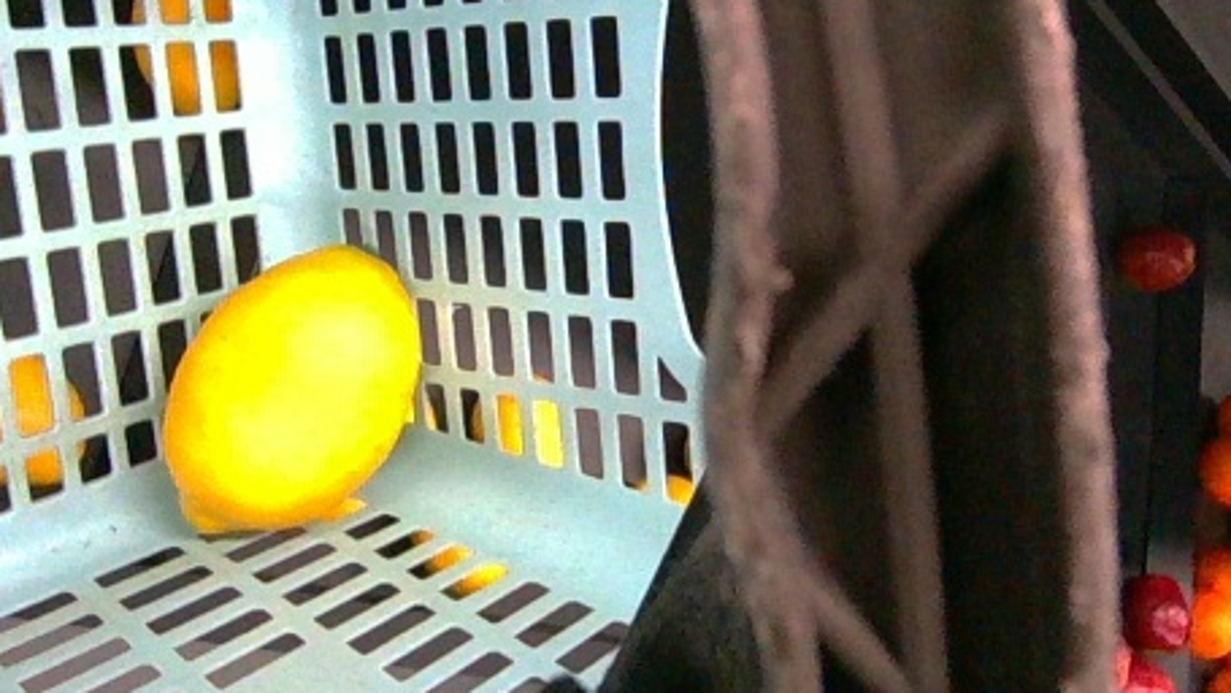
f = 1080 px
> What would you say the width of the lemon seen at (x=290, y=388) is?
~2.8 in
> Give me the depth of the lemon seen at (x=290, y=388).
~11.9 in
